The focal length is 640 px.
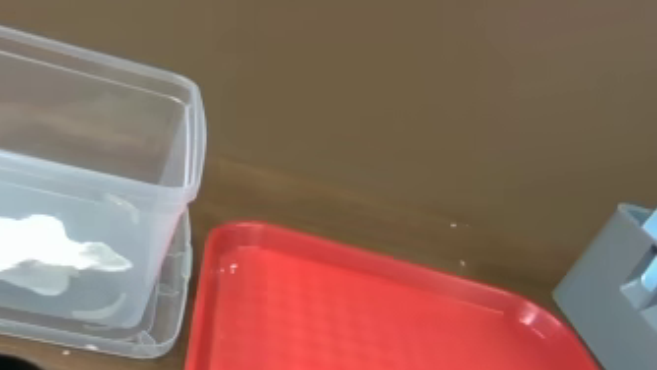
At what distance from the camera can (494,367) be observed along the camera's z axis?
0.460 m

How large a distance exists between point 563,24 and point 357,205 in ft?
0.835

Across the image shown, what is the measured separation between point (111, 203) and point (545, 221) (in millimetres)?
546

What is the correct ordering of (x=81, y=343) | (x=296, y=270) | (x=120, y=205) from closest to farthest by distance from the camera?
(x=120, y=205) → (x=81, y=343) → (x=296, y=270)

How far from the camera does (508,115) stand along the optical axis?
0.660 m

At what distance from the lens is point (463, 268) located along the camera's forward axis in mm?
589

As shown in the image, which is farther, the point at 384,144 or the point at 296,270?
the point at 384,144

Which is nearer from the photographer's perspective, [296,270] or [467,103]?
[296,270]

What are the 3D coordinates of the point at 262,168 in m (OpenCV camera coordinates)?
(-0.066, -0.016, 0.632)

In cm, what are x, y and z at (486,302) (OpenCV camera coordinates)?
(12.9, 9.7, 53.4)

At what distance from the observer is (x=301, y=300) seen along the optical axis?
0.447 m

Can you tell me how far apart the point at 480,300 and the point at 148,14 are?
0.375m

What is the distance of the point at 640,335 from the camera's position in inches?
19.56

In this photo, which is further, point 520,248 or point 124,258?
point 520,248

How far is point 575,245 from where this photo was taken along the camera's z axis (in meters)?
0.742

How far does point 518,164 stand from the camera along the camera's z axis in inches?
27.02

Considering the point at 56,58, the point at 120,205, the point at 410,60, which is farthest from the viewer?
the point at 410,60

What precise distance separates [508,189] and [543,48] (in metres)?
0.148

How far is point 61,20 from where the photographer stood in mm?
551

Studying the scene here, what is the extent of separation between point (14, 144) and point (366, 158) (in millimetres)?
334

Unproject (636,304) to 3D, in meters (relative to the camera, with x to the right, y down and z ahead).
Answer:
(0.238, 0.094, 0.512)

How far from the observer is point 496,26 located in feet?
2.033

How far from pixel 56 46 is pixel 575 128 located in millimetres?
503
